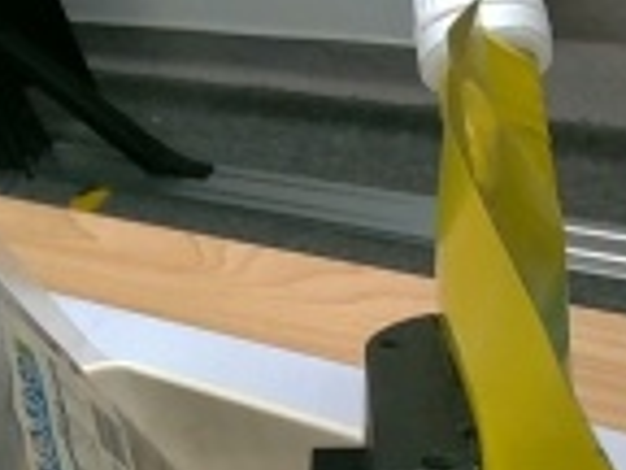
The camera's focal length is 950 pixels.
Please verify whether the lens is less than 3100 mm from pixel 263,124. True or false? True
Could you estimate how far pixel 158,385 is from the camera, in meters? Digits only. 0.284
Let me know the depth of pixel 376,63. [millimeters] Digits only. 1579
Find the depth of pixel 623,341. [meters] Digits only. 0.385
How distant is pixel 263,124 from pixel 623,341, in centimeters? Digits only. 127.5
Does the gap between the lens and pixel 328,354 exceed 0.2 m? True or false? True
